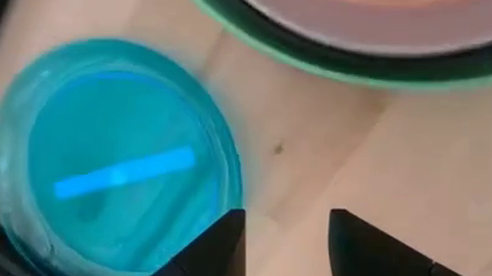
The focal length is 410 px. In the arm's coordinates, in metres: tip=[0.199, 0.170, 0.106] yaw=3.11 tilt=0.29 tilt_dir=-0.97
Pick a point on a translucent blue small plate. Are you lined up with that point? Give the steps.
Translucent blue small plate: at (116, 182)
Where the gripper would land: (307, 173)
Error right in the image ≈ -0.113 m
Error up in the image ≈ -0.007 m
Image right, in the arm's axes = (cos(yaw), sin(yaw)) = (cos(3.11), sin(3.11)) = (-1.000, 0.032)
Image up, in the arm's axes = (-sin(yaw), cos(yaw)) = (-0.032, -1.000)
Move = error right * image right + error up * image up = -0.113 * (-1.000, 0.032) + (-0.007) * (-0.032, -1.000) = (0.113, 0.003) m
Target = tip + move = (0.199, 0.170) + (0.113, 0.003) = (0.312, 0.173) m
Distance to move = sqrt(0.113^2 + 0.003^2) = 0.113 m
Lined up (within 0.02 m)? 0.113 >= 0.02, so no
